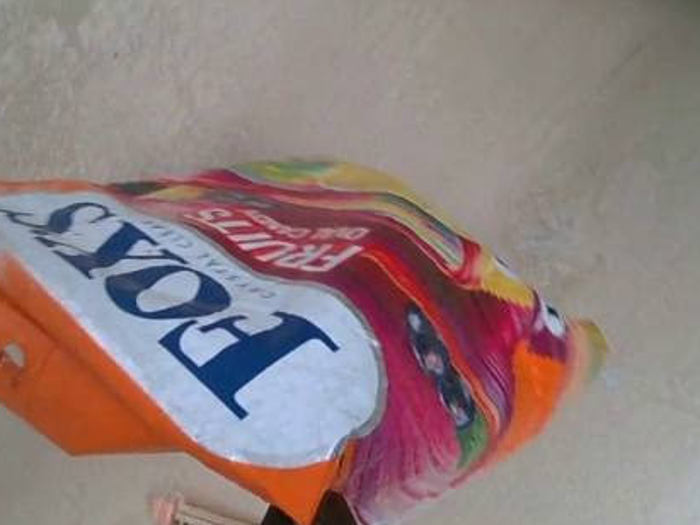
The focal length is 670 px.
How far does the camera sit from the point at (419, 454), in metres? The point at (419, 454) sits about 0.11m away.
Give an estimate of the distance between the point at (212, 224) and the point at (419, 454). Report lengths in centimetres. approx 6cm
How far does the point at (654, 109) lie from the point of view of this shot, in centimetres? 28cm, roughly.
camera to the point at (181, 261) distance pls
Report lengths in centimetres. 11cm.
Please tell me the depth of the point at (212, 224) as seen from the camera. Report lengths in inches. I'd estimate 5in.
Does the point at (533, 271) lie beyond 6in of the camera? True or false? True
